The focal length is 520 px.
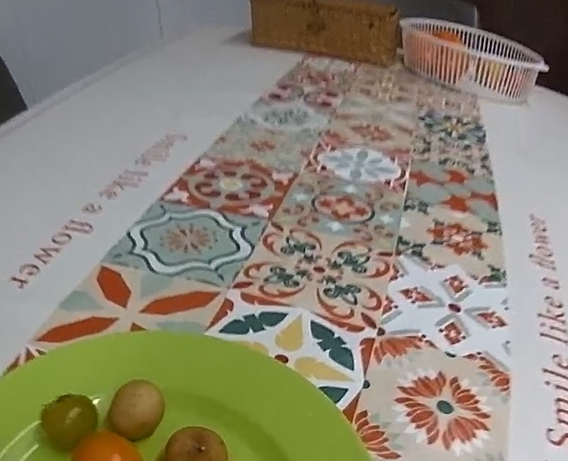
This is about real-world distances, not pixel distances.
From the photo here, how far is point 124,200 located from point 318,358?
22.9 cm

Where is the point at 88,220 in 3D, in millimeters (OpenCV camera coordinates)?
(-156, -11, 401)

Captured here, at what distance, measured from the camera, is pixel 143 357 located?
0.26 meters

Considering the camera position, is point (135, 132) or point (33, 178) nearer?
point (33, 178)

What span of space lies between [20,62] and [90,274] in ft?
3.58

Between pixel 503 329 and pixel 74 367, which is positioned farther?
pixel 503 329

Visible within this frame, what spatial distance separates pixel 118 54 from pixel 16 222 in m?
1.37

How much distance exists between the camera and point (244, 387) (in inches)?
9.83

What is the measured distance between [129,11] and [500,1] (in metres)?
1.46

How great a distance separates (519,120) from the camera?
2.370ft

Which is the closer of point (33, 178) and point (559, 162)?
point (33, 178)

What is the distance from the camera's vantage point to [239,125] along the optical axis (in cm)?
57.9

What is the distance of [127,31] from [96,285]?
5.015 feet

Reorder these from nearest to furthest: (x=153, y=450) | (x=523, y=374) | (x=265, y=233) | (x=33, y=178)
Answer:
(x=153, y=450) < (x=523, y=374) < (x=265, y=233) < (x=33, y=178)

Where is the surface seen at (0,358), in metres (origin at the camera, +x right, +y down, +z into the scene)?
(-0.169, 0.073, 0.271)

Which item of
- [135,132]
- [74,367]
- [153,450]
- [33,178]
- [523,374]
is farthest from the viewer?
[135,132]

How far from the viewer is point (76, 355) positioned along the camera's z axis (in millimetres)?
253

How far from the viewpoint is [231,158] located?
503mm

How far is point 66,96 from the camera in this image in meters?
0.68

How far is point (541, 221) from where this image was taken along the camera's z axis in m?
0.47

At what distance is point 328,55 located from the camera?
876 mm

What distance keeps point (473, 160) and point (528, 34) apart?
5.898ft

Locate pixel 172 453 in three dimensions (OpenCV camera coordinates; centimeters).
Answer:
(-4.6, 9.6, 20.6)
